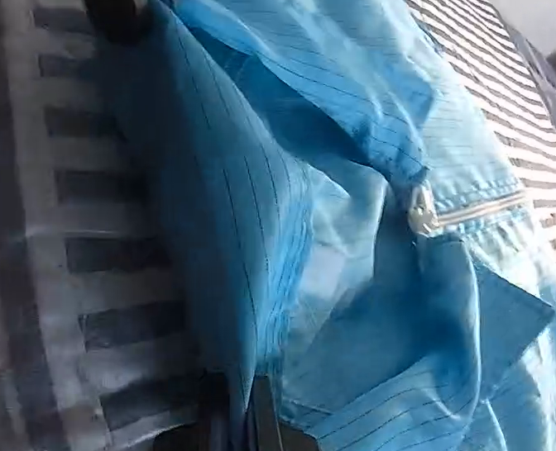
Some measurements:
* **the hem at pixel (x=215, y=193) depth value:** 4.8 inches
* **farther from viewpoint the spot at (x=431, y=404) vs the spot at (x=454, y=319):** The spot at (x=454, y=319)
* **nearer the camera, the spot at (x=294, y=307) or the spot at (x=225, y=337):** The spot at (x=225, y=337)
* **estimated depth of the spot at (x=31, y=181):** 4.8 inches
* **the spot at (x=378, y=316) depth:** 6.7 inches
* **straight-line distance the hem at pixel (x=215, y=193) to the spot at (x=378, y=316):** 3.1 inches
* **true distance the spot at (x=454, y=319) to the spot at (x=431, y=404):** 1.3 inches
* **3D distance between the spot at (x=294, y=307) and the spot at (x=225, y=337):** 1.1 inches
